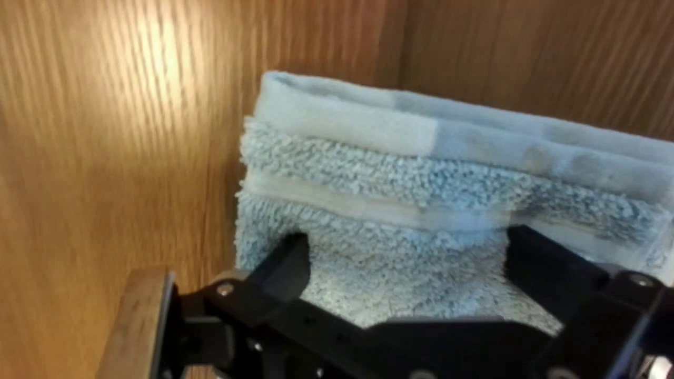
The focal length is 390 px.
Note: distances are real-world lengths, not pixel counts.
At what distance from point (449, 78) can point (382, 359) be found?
0.089m

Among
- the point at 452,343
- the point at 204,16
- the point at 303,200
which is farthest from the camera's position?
the point at 303,200

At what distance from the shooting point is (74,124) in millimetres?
128

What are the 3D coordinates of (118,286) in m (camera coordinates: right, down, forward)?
(-0.093, 0.041, 0.164)

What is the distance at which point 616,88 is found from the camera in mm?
126

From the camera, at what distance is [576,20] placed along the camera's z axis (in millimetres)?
116

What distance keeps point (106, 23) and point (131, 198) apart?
6.0 centimetres

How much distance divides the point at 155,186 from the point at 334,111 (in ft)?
0.237

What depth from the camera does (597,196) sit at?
0.398 ft

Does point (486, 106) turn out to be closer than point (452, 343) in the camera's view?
No

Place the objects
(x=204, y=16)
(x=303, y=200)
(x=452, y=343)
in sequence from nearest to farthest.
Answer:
(x=452, y=343), (x=204, y=16), (x=303, y=200)

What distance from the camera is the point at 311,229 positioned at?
0.136 meters

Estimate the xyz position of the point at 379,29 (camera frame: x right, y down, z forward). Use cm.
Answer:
(1.3, -4.9, 11.6)

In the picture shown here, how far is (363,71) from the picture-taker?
0.122 meters

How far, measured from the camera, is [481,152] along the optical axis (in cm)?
12.2

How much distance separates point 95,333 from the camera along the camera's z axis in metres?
0.177

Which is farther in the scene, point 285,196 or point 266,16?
point 285,196

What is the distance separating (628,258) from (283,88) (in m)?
0.124

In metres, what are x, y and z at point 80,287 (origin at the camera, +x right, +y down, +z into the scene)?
(-0.108, 0.041, 0.163)

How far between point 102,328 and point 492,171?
178mm

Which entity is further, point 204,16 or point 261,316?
point 204,16

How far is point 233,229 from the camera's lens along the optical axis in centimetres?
15.0

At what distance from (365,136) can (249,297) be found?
2.33 inches
